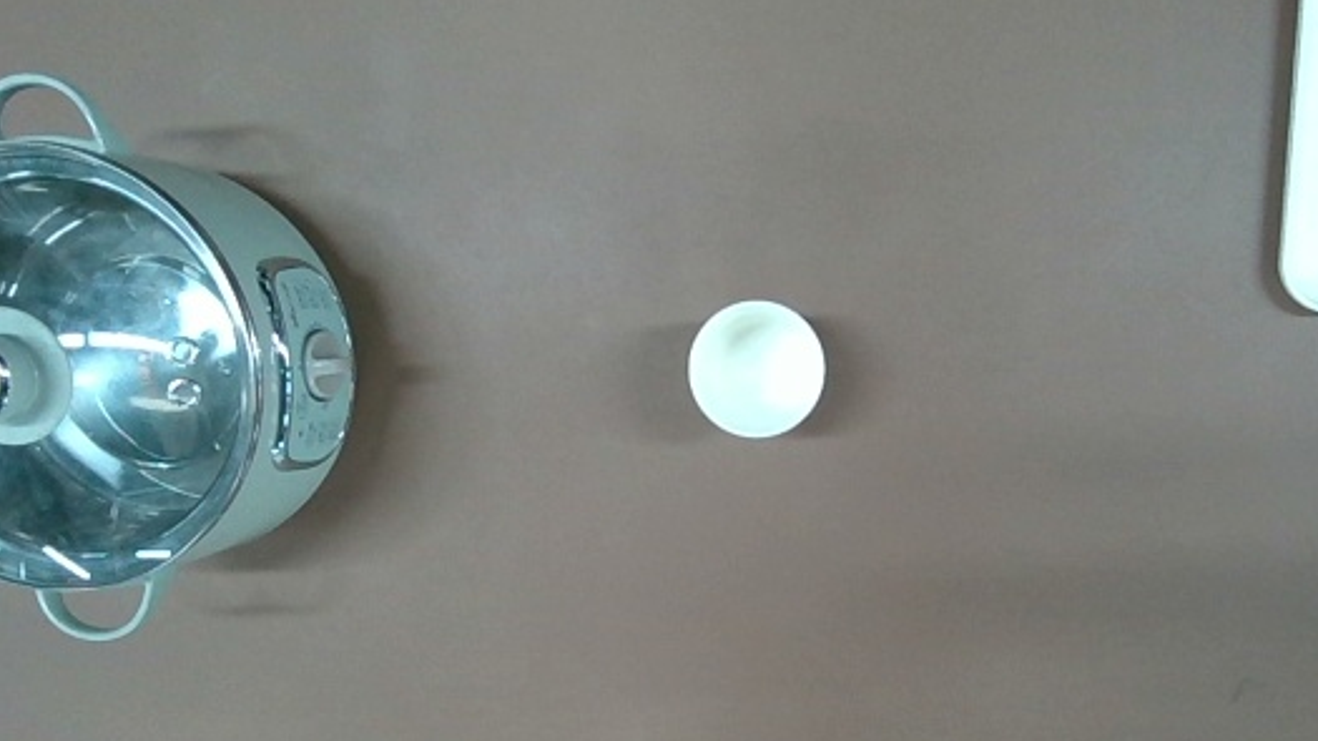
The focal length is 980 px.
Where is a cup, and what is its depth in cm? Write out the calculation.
Pixel: (756, 360)
Edge pixels: (708, 320), (804, 416)
Size in the image = sqrt((804 - 708)**2 + (416 - 320)**2) = 136 px
True size ~ 7.7 cm
Depth = focal length * true size / size in the image = 980 * 7.7 / 136 = 55.5 cm
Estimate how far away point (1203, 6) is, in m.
0.583
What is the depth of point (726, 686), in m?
0.670
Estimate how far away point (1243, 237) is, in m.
0.604
